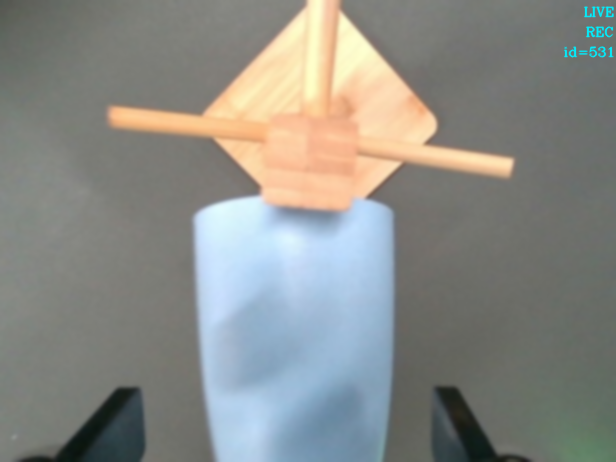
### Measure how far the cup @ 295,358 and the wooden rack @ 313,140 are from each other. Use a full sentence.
Taking depth into account, the cup @ 295,358 and the wooden rack @ 313,140 are 6.6cm apart.

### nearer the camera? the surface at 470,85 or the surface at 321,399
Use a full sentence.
Depth-wise, of the surface at 470,85 and the surface at 321,399, the nearer is the surface at 321,399.

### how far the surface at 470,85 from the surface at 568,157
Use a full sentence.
From the surface at 470,85 to the surface at 568,157 it is 11.8cm.

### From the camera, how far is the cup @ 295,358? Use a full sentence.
The range from the camera to the cup @ 295,358 is 15.0cm.

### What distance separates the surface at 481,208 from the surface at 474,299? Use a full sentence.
The direct distance between the surface at 481,208 and the surface at 474,299 works out to 9.5cm.

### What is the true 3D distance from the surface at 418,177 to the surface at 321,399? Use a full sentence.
The real-world distance between the surface at 418,177 and the surface at 321,399 is approximately 35.0cm.

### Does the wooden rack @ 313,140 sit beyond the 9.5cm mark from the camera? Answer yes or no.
Yes.

